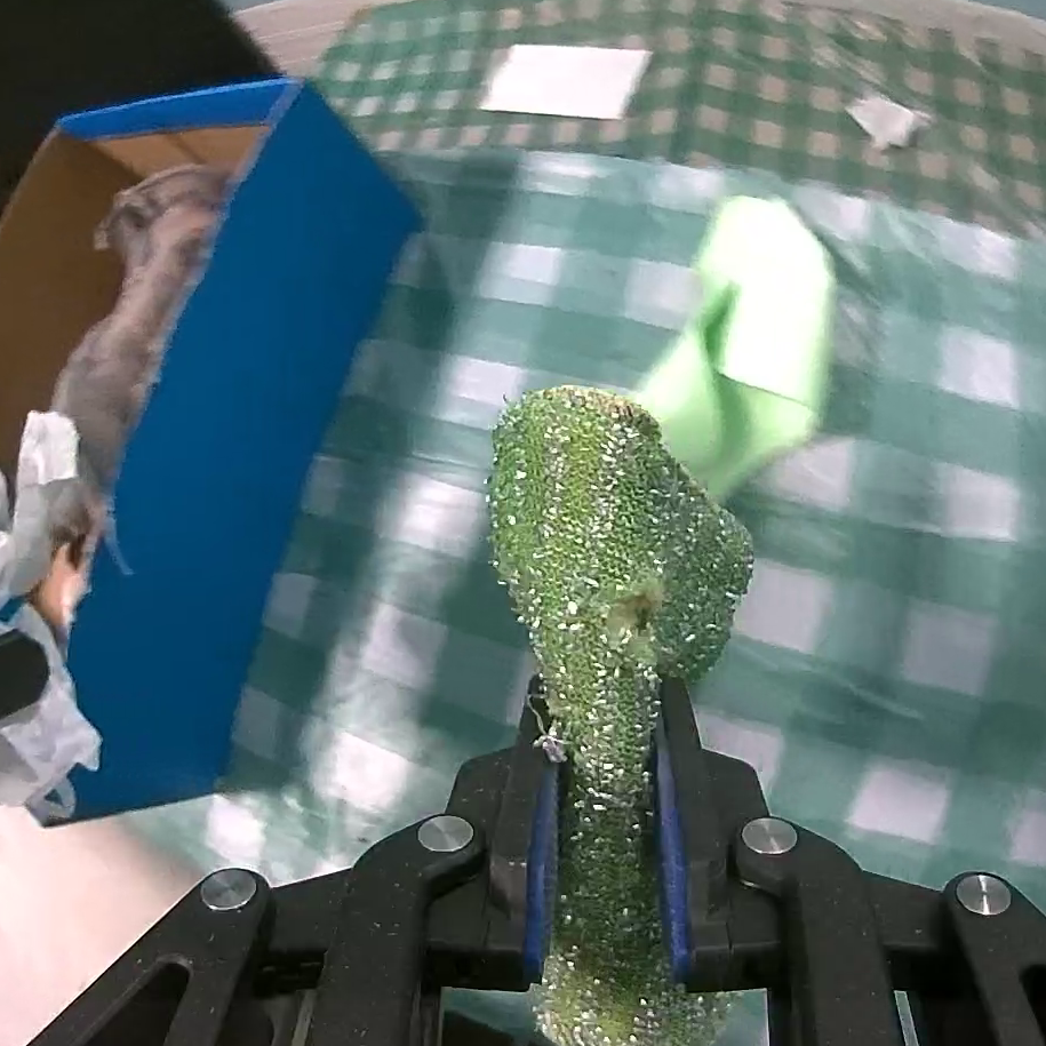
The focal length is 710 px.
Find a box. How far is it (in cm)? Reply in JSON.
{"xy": [313, 230], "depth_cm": 25.6}
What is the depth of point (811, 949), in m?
0.058
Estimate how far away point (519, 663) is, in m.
0.275
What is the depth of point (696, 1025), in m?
0.090
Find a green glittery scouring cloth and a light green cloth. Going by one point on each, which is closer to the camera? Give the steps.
Green glittery scouring cloth: pixel (624, 571), depth ~ 10.7 cm
Light green cloth: pixel (733, 394), depth ~ 23.8 cm
Compare the depths: 10.7 < 23.8
Closer to the camera: green glittery scouring cloth
